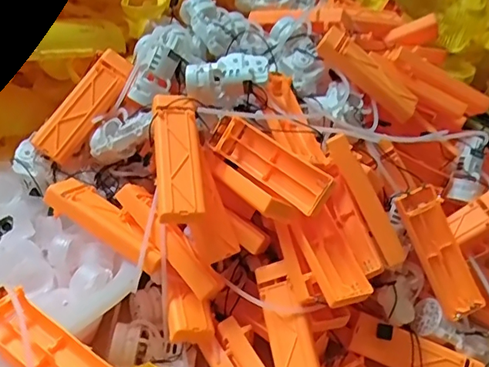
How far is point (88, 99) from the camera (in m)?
0.441
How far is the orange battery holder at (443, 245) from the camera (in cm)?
43.1
